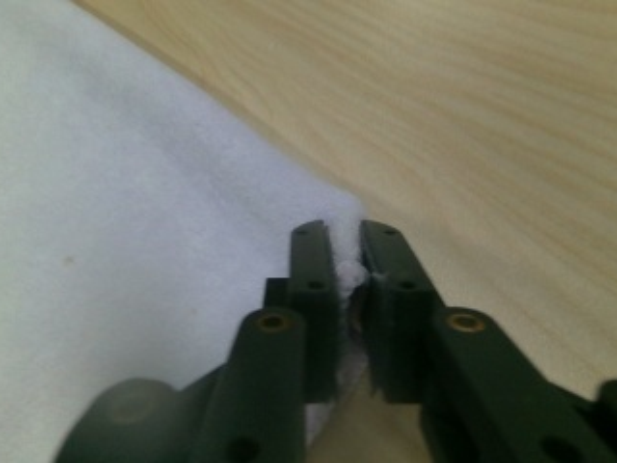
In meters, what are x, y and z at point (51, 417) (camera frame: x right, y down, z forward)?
(-0.067, 0.048, 0.107)

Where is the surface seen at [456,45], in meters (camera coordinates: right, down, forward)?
(0.052, -0.066, 0.147)

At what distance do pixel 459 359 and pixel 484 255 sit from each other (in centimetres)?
6.6

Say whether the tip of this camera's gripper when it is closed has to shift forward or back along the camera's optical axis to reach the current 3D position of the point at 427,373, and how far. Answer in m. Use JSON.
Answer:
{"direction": "back", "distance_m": 0.040}

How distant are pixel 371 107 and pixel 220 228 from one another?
0.067m

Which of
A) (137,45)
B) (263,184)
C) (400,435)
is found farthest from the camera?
(137,45)

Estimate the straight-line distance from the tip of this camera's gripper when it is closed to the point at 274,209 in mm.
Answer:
29

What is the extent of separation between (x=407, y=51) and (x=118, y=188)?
0.390 feet

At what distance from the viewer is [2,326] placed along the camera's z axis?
130mm

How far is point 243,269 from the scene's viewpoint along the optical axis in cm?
12.3

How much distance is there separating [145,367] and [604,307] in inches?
4.64

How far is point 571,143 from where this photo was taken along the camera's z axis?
0.124 m

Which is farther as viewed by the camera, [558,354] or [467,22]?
[467,22]

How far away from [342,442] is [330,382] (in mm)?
26

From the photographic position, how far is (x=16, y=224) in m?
0.158

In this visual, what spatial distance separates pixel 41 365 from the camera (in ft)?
0.392

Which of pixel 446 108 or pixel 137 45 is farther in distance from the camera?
pixel 137 45

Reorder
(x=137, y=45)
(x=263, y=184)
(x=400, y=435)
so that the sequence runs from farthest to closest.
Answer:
(x=137, y=45), (x=263, y=184), (x=400, y=435)

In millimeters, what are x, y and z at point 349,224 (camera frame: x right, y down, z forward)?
(12, -2, 120)

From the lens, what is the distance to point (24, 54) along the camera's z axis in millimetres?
199

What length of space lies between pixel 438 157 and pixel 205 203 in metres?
0.077

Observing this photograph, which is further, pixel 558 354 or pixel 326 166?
pixel 326 166

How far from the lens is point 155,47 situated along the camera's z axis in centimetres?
18.6

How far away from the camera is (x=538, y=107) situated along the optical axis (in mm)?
131

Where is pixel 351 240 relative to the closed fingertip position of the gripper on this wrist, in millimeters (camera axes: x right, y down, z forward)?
(4, -6, 4)

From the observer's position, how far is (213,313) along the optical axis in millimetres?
116

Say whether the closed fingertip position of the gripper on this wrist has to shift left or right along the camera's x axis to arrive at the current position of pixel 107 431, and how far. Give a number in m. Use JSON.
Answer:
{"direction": "left", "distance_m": 0.033}
